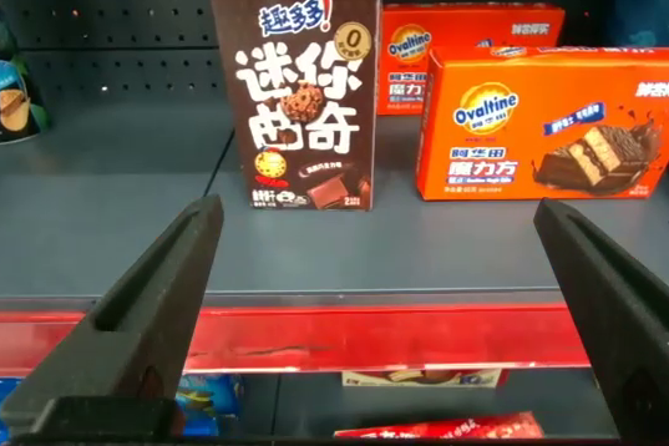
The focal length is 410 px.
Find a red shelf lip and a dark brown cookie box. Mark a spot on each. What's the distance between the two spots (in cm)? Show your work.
Red shelf lip: pixel (369, 336), depth: about 23.1 cm
Dark brown cookie box: pixel (290, 104), depth: about 24.3 cm
Gap in the image plane: about 14.3 cm
Depth gap = 24.3 - 23.1 = 1.2 cm
Straight-line distance = sqrt(gap in the image plane^2 + depth gap^2) = sqrt(14.3^2 + 1.2^2) = 14.4 cm
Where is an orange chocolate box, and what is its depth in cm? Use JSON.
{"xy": [561, 115], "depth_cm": 25.8}
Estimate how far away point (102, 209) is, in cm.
30.7
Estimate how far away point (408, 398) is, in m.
0.61
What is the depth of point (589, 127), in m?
0.27
